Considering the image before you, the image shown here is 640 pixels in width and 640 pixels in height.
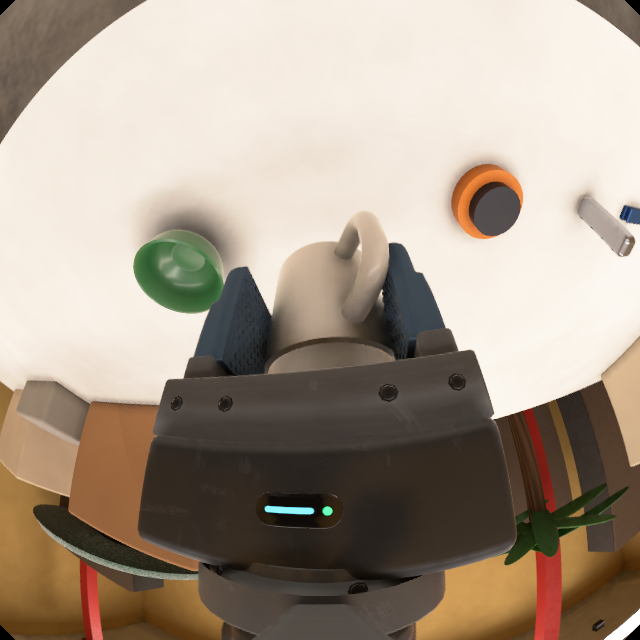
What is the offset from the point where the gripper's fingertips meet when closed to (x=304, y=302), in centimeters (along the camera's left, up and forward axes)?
(0.7, -1.0, -0.6)

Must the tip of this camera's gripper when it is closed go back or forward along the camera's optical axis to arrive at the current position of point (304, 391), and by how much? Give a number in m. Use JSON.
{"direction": "back", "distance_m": 0.064}

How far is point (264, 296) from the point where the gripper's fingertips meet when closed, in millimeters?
203

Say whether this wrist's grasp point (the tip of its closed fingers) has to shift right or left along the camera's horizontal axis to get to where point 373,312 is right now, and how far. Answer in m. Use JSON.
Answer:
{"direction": "right", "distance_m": 0.025}

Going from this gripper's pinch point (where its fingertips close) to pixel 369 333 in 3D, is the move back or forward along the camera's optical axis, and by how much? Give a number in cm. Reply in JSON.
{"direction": "back", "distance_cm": 1.8}

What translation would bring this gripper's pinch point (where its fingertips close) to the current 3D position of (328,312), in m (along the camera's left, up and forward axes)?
(-0.004, -0.014, -0.014)

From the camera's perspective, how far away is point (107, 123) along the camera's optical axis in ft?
0.448

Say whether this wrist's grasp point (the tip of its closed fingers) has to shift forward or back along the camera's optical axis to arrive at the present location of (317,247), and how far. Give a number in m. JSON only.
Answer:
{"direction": "forward", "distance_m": 0.020}

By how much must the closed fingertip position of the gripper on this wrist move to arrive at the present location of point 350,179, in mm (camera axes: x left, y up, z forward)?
(-27, 105, 80)

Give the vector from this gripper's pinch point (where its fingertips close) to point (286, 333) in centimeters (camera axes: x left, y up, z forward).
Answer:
(1.5, -2.4, -1.3)

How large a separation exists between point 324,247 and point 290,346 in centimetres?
6.7

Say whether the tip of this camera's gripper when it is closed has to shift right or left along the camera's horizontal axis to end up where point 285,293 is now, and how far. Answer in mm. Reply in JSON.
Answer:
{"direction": "left", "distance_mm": 18}

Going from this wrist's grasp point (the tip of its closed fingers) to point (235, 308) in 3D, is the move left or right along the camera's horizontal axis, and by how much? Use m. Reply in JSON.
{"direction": "left", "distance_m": 0.034}

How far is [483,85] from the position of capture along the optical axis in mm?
129

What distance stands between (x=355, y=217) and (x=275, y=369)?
8.8 centimetres

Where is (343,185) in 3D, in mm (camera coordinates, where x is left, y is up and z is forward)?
(-21, 119, 215)

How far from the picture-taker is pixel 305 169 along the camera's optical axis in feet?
0.664

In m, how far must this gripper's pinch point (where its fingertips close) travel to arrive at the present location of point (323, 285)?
0.003

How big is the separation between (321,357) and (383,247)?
98 mm

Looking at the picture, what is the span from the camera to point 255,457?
0.056m
